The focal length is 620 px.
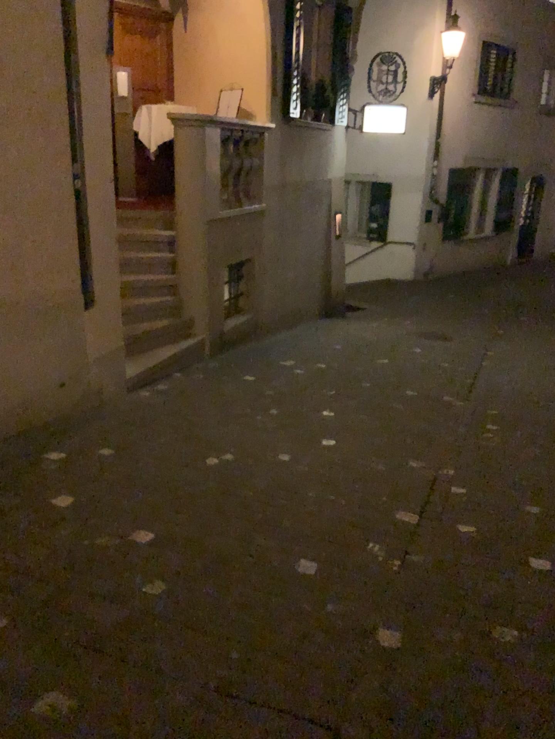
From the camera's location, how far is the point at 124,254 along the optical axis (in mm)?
4695

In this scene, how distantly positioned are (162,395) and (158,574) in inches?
96.5

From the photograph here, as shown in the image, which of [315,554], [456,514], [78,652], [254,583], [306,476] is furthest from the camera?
[306,476]

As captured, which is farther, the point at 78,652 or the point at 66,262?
the point at 66,262

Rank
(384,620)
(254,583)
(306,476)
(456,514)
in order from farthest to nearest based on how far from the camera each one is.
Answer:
(306,476), (456,514), (254,583), (384,620)

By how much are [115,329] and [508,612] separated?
328 centimetres

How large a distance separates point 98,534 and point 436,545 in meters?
1.57

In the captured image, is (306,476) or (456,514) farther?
(306,476)

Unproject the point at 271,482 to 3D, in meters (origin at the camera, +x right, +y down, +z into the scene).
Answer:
(-0.03, 0.69, 3.50)

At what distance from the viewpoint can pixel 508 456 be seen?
4.26 m

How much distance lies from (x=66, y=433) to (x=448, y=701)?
2.70 metres

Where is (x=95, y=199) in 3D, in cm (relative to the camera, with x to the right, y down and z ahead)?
(-122, -109, 414)

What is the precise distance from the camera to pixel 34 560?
8.09ft

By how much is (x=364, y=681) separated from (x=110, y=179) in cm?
354

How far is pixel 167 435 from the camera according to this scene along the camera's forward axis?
13.1 feet

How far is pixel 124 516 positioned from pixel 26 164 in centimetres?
207

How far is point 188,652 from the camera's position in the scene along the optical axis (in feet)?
6.74

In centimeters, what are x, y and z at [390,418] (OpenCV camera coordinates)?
(90, 45, 485)

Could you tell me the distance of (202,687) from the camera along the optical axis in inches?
75.4

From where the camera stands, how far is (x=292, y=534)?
9.59 ft

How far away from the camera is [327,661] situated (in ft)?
6.87

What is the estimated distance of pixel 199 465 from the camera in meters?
3.62

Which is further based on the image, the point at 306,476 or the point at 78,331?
the point at 78,331
